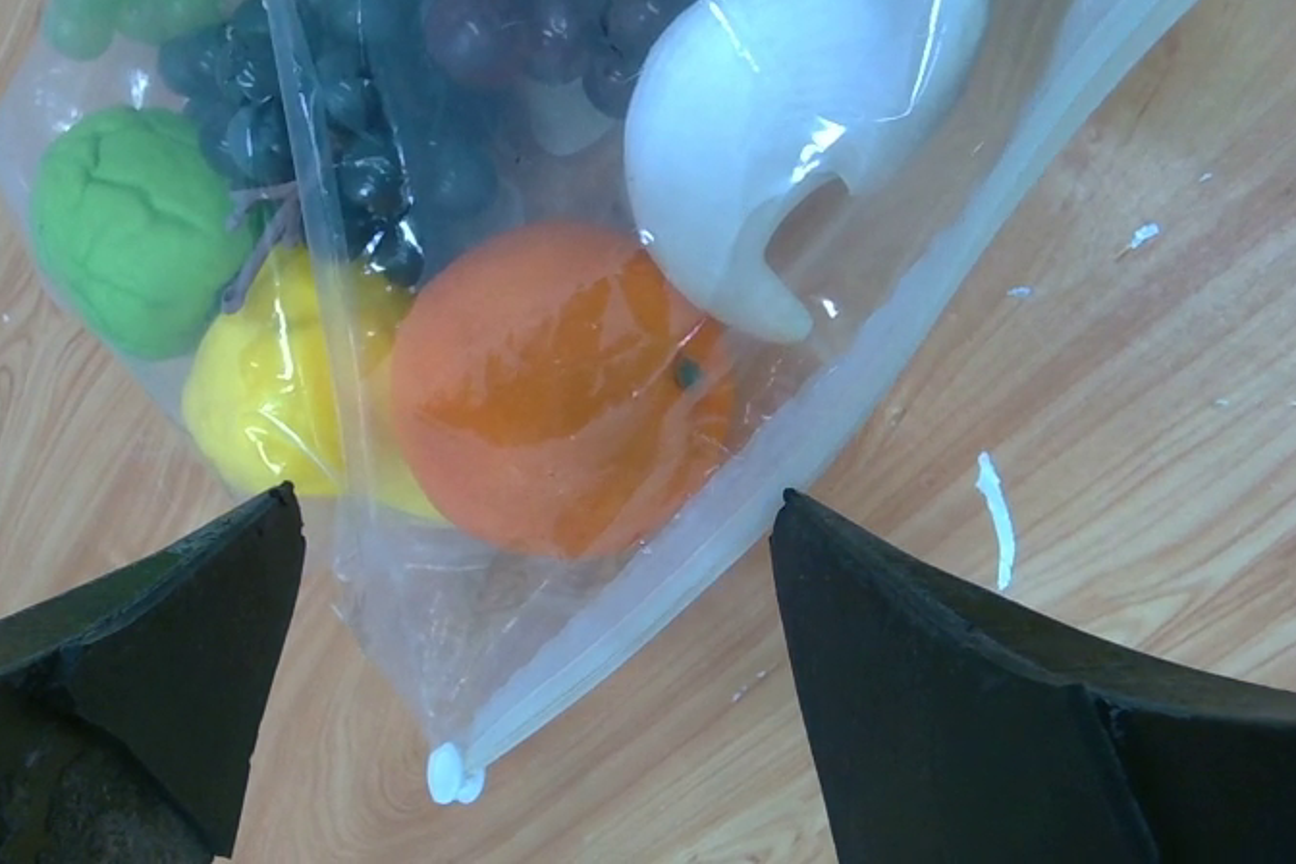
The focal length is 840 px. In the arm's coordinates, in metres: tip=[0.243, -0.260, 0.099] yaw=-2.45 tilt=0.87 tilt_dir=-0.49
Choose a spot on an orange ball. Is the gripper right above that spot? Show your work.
Orange ball: pixel (562, 392)
Where the gripper would land: (573, 488)
Error right in the image ≈ 0.000 m
Error up in the image ≈ 0.020 m
Image right, in the arm's axes = (cos(yaw), sin(yaw)) = (cos(-2.45), sin(-2.45)) = (-0.770, -0.638)
Image up, in the arm's axes = (-sin(yaw), cos(yaw)) = (0.638, -0.770)
Move = error right * image right + error up * image up = 0.000 * (-0.770, -0.638) + 0.020 * (0.638, -0.770) = (0.013, -0.015) m
New position = tip + move = (0.243, -0.260) + (0.013, -0.015) = (0.256, -0.275) m
Distance to move = sqrt(0.013^2 + (-0.015)^2) = 0.01985 m
Lined up (within 0.02 m)? 0.01985 < 0.02, so yes
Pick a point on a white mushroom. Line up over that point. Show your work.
White mushroom: pixel (795, 93)
Where the gripper would land: (573, 488)
Error right in the image ≈ 0.041 m
Error up in the image ≈ 0.069 m
Image right, in the arm's axes = (cos(yaw), sin(yaw)) = (cos(-2.45), sin(-2.45)) = (-0.770, -0.638)
Image up, in the arm's axes = (-sin(yaw), cos(yaw)) = (0.638, -0.770)
Move = error right * image right + error up * image up = 0.041 * (-0.770, -0.638) + 0.069 * (0.638, -0.770) = (0.012, -0.079) m
New position = tip + move = (0.243, -0.260) + (0.012, -0.079) = (0.255, -0.339) m
Distance to move = sqrt(0.012^2 + (-0.079)^2) = 0.080 m
Lined up already (within 0.02 m)? 0.080 >= 0.02, so no
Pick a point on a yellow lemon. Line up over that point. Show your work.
Yellow lemon: pixel (263, 402)
Where the gripper would land: (573, 488)
Error right in the image ≈ -0.073 m
Error up in the image ≈ 0.014 m
Image right, in the arm's axes = (cos(yaw), sin(yaw)) = (cos(-2.45), sin(-2.45)) = (-0.770, -0.638)
Image up, in the arm's axes = (-sin(yaw), cos(yaw)) = (0.638, -0.770)
Move = error right * image right + error up * image up = -0.073 * (-0.770, -0.638) + 0.014 * (0.638, -0.770) = (0.065, 0.036) m
New position = tip + move = (0.243, -0.260) + (0.065, 0.036) = (0.308, -0.224) m
Distance to move = sqrt(0.065^2 + 0.036^2) = 0.074 m
Lined up already (within 0.02 m)? 0.074 >= 0.02, so no
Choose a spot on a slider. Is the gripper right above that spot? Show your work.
Slider: pixel (450, 772)
Where the gripper would land: (573, 488)
Error right in the image ≈ -0.044 m
Error up in the image ≈ -0.084 m
Image right, in the arm's axes = (cos(yaw), sin(yaw)) = (cos(-2.45), sin(-2.45)) = (-0.770, -0.638)
Image up, in the arm's axes = (-sin(yaw), cos(yaw)) = (0.638, -0.770)
Move = error right * image right + error up * image up = -0.044 * (-0.770, -0.638) + (-0.084) * (0.638, -0.770) = (-0.020, 0.093) m
New position = tip + move = (0.243, -0.260) + (-0.020, 0.093) = (0.223, -0.167) m
Distance to move = sqrt((-0.020)^2 + 0.093^2) = 0.095 m
Lined up (within 0.02 m)? 0.095 >= 0.02, so no
